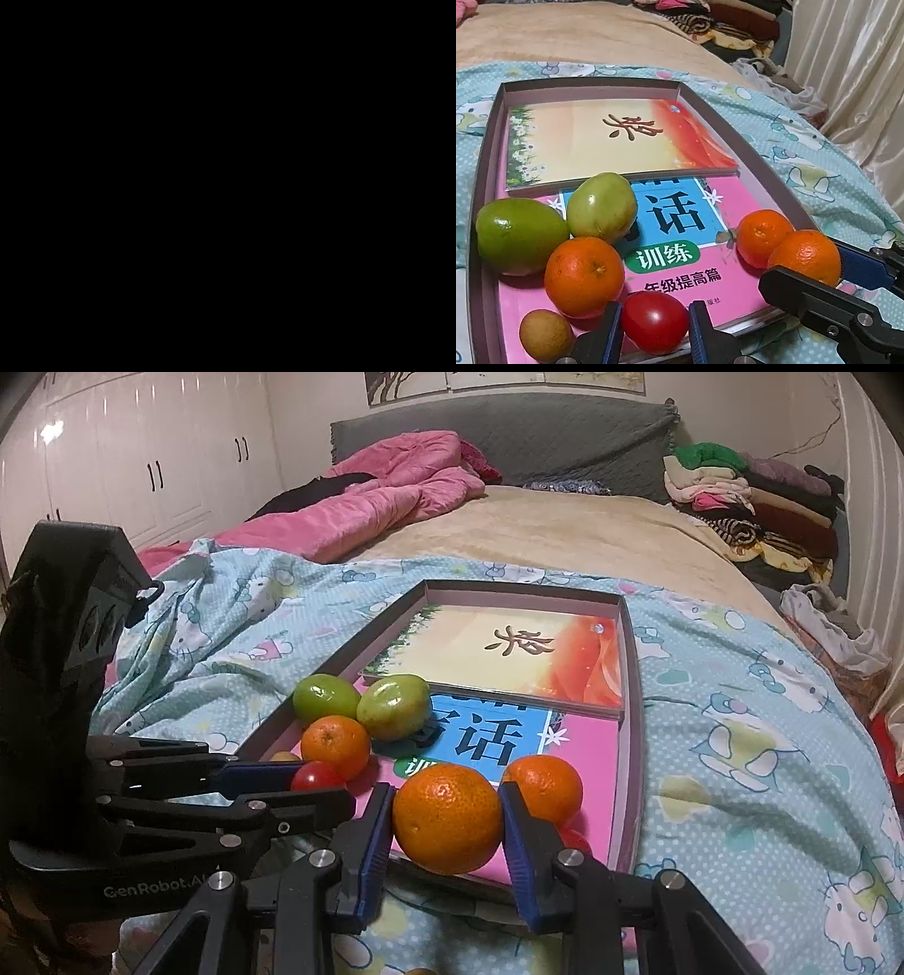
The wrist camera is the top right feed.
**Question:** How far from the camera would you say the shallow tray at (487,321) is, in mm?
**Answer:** 102 mm from the camera.

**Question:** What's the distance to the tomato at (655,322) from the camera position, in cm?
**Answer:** Looks like 9.8 cm.

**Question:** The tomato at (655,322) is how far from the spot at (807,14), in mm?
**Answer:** Approximately 1908 mm.

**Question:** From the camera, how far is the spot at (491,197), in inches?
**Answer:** Looks like 6.3 in.

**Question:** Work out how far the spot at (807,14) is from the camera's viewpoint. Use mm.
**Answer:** Around 1418 mm.

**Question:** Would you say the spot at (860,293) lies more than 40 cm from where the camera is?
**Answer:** No

